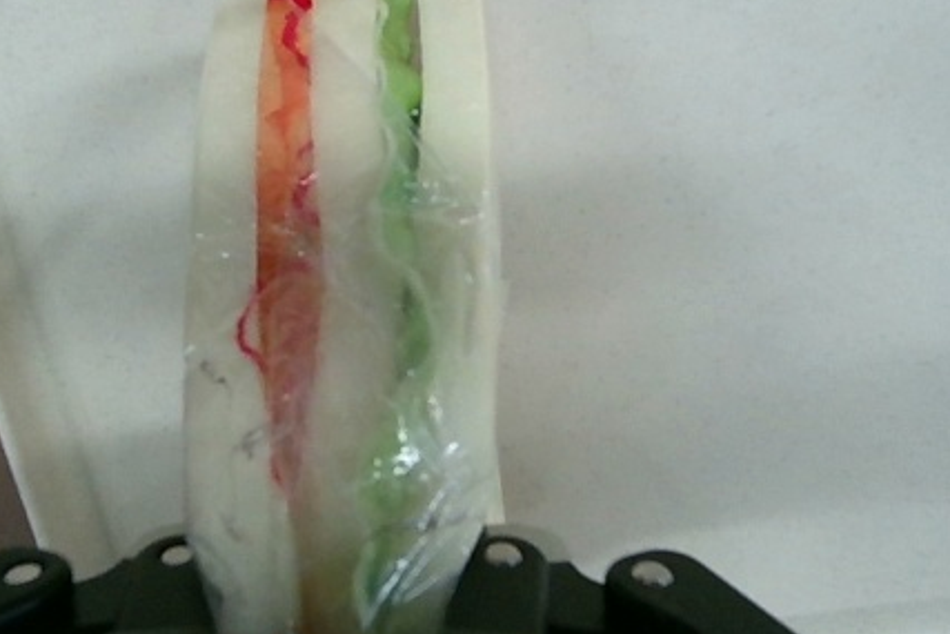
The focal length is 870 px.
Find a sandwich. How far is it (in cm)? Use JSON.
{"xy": [348, 332], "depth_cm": 11.1}
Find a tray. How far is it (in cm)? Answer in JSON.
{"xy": [786, 63], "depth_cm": 18.1}
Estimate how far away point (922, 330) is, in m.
0.191
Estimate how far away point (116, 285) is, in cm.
20.4
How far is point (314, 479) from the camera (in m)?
0.105
